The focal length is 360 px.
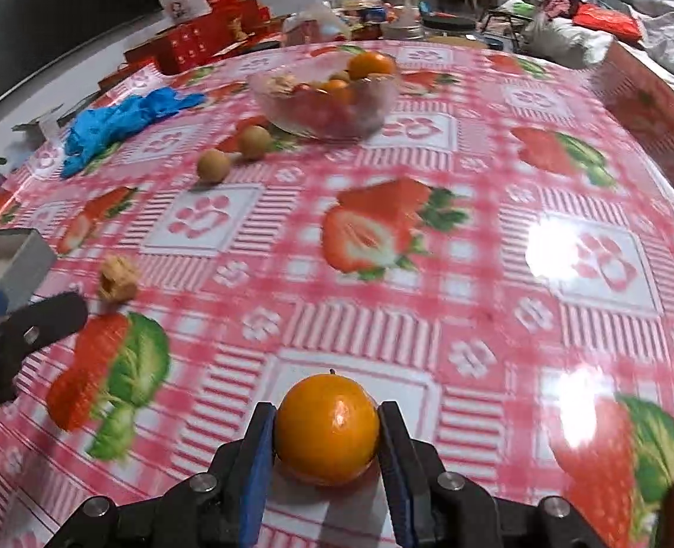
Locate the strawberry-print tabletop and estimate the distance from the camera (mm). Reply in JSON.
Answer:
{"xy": [452, 274], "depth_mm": 172}

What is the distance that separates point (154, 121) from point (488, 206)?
41.9 cm

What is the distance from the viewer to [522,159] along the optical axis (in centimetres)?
23.6

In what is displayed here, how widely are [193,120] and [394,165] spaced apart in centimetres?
26.2

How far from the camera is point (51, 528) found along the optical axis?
0.101 meters

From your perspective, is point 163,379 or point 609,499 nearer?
point 609,499

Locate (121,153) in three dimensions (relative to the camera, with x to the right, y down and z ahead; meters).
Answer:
(-0.246, -0.149, 0.354)

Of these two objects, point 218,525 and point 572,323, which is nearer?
point 218,525

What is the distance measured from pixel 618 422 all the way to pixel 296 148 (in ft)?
0.900

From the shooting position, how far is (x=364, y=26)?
699 mm

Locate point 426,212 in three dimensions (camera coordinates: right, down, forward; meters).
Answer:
(0.052, -0.036, 0.204)

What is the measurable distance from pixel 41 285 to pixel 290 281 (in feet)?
0.723

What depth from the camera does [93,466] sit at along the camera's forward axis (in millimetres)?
125

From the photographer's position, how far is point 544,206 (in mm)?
199

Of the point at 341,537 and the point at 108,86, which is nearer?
the point at 341,537

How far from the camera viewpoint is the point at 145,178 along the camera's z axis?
29.2 cm

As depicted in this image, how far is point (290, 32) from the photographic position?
68.5 centimetres

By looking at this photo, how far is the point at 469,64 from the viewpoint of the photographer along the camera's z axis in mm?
396
